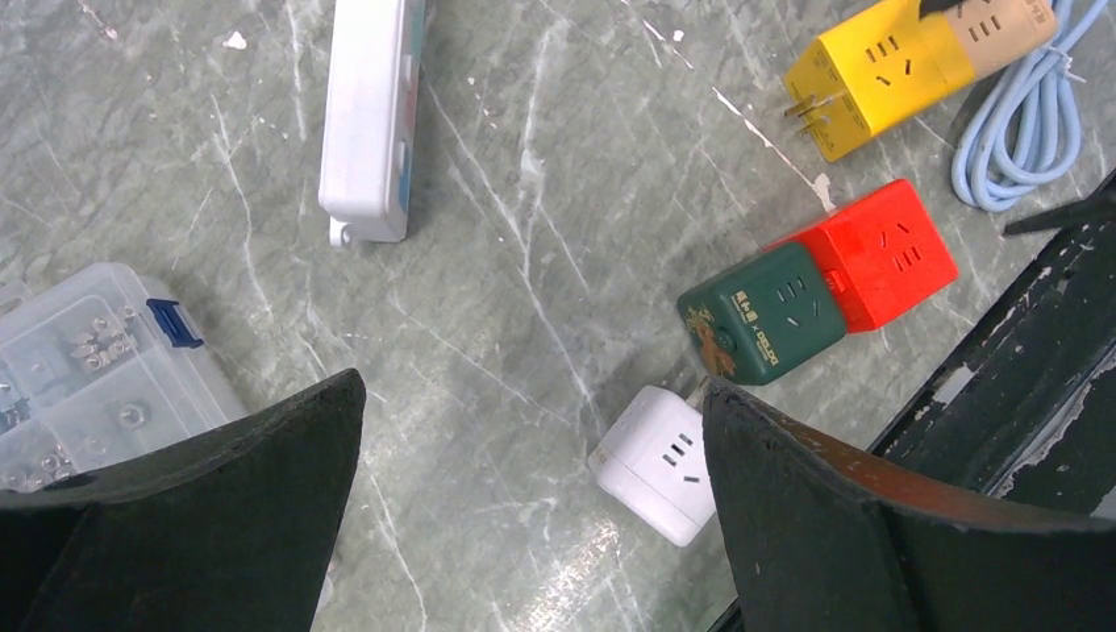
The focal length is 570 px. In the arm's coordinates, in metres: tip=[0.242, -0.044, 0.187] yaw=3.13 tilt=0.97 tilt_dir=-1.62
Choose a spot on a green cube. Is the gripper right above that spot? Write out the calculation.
Green cube: at (761, 315)
Where the gripper would land: (532, 375)
Offset right in the image ≈ 0.111 m
Offset up in the image ≈ 0.031 m
Image right, in the arm's axes = (cos(yaw), sin(yaw)) = (cos(3.13), sin(3.13)) = (-1.000, 0.012)
Image up, in the arm's axes = (-sin(yaw), cos(yaw)) = (-0.012, -1.000)
Move = offset right · image right + offset up · image up = 0.111 · (-1.000, 0.012) + 0.031 · (-0.012, -1.000) = (-0.111, -0.030) m
New position = tip + move = (0.242, -0.044) + (-0.111, -0.030) = (0.131, -0.074) m
Distance to move = √((-0.111)² + (-0.030)²) = 0.115 m
Lined up (within 0.02 m)? 0.115 ≥ 0.02, so no
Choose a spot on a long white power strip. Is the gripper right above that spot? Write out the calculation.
Long white power strip: at (378, 26)
Where the gripper would land: (532, 375)
Offset right in the image ≈ -0.071 m
Offset up in the image ≈ 0.155 m
Image right, in the arm's axes = (cos(yaw), sin(yaw)) = (cos(3.13), sin(3.13)) = (-1.000, 0.012)
Image up, in the arm's axes = (-sin(yaw), cos(yaw)) = (-0.012, -1.000)
Move = offset right · image right + offset up · image up = -0.071 · (-1.000, 0.012) + 0.155 · (-0.012, -1.000) = (0.069, -0.156) m
New position = tip + move = (0.242, -0.044) + (0.069, -0.156) = (0.311, -0.200) m
Distance to move = √(0.069² + (-0.156)²) = 0.171 m
Lined up (within 0.02 m)? 0.171 ≥ 0.02, so no
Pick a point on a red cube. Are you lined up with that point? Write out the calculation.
Red cube: at (877, 246)
Where the gripper would land: (532, 375)
Offset right in the image ≈ 0.168 m
Offset up in the image ≈ 0.066 m
Image right, in the arm's axes = (cos(yaw), sin(yaw)) = (cos(3.13), sin(3.13)) = (-1.000, 0.012)
Image up, in the arm's axes = (-sin(yaw), cos(yaw)) = (-0.012, -1.000)
Move = offset right · image right + offset up · image up = 0.168 · (-1.000, 0.012) + 0.066 · (-0.012, -1.000) = (-0.169, -0.064) m
New position = tip + move = (0.242, -0.044) + (-0.169, -0.064) = (0.073, -0.108) m
Distance to move = √((-0.169)² + (-0.064)²) = 0.181 m
Lined up (within 0.02 m)? 0.181 ≥ 0.02, so no
